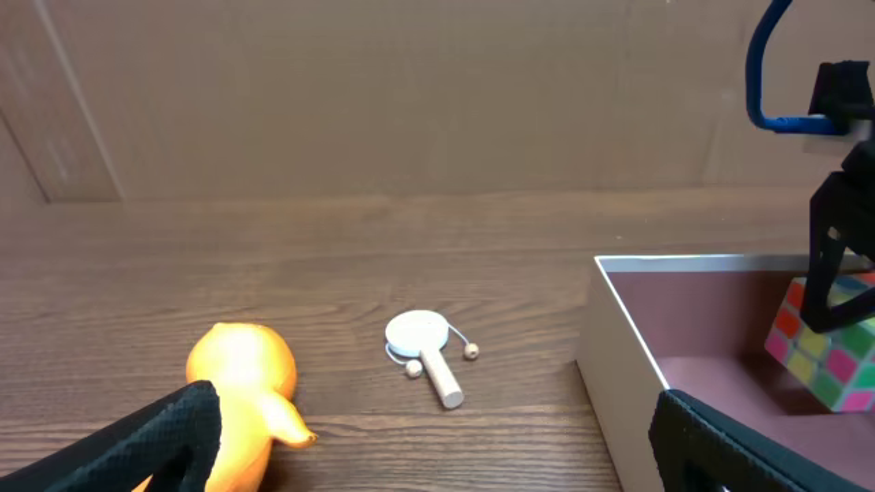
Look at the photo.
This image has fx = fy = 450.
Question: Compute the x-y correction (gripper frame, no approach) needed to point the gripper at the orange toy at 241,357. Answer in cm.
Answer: To center the orange toy at 241,357 on the tool axis, the gripper moves 11.9 cm left and 10.2 cm down.

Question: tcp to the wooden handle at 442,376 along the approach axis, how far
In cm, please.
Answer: 16.4 cm forward.

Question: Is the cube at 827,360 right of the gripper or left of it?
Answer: Should be right.

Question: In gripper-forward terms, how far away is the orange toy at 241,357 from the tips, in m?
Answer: Roughly 0.137 m.

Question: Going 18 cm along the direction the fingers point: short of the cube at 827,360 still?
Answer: no

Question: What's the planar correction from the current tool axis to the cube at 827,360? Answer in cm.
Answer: Aligning the claw with the cube at 827,360 in the gripper frame takes 23.0 cm right and 10.3 cm down.

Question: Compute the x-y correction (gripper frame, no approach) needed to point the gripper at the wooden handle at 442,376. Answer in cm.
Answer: The gripper should go 0.1 cm right and 14.1 cm down.

